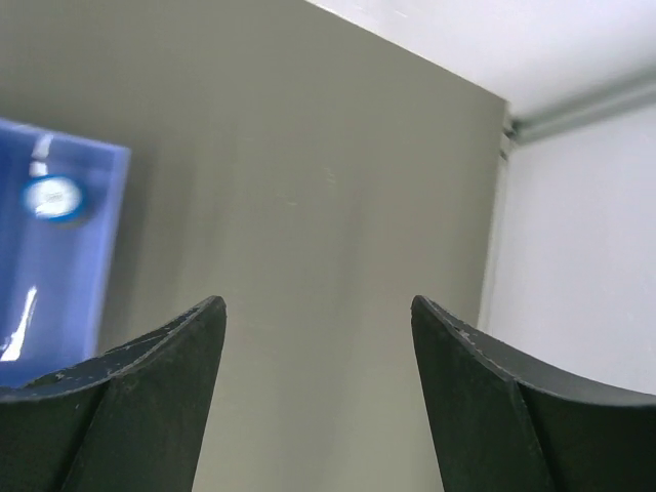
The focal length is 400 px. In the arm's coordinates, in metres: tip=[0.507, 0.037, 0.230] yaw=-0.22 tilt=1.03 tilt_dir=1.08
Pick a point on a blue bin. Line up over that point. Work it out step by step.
Blue bin: at (53, 261)
Where the gripper would land: (220, 294)
Gap right in the image ≈ -0.120 m
Gap up in the image ≈ 0.023 m
Image right, in the arm's axes = (cos(yaw), sin(yaw)) = (cos(-0.22), sin(-0.22)) = (0.976, -0.218)
Image up, in the arm's axes = (-sin(yaw), cos(yaw)) = (0.218, 0.976)
Move = gap right * image right + gap up * image up = -0.120 * (0.976, -0.218) + 0.023 * (0.218, 0.976) = (-0.112, 0.049) m
Target = tip + move = (0.507, 0.037) + (-0.112, 0.049) = (0.395, 0.086) m
Distance to move = sqrt((-0.112)^2 + 0.049^2) = 0.122 m
Lined up before the move (within 0.02 m)? 0.122 >= 0.02, so no
